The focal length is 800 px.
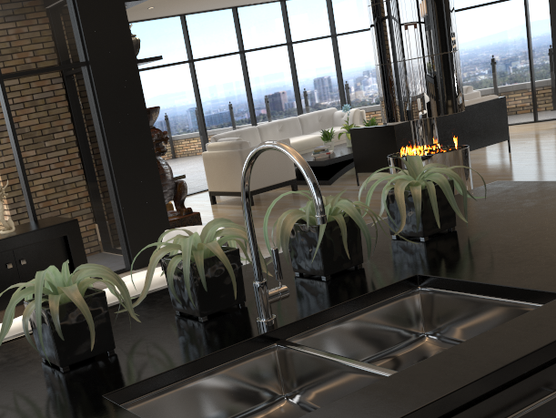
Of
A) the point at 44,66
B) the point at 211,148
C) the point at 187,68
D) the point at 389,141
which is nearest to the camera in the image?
the point at 44,66

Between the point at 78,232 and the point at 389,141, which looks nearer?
the point at 78,232

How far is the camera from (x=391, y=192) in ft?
8.09

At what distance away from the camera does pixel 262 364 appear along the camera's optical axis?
1780 millimetres

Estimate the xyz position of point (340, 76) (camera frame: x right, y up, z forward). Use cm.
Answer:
(108, 231, 1464)

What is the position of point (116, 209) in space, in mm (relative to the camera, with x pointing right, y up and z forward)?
(-1584, -6, 7850)

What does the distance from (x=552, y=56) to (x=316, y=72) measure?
12.5ft

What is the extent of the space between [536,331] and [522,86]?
1330cm

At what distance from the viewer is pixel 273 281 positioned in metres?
2.22

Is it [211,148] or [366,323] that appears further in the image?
[211,148]

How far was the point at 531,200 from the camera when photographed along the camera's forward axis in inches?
106

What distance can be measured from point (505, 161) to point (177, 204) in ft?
14.2

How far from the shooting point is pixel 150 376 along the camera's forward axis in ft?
5.31

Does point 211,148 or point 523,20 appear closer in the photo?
point 211,148

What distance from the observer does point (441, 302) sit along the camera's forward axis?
2009 mm

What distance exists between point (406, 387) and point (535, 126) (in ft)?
42.6

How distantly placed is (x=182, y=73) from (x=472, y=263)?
11147mm

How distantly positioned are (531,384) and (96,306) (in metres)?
0.93

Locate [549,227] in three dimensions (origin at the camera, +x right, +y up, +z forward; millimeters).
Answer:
(747, -55, 2309)

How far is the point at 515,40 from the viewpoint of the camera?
14.1 metres

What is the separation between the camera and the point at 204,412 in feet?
5.55

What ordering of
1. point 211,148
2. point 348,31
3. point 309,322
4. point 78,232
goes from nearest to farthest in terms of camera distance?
point 309,322 → point 78,232 → point 211,148 → point 348,31

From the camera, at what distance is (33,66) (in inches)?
290
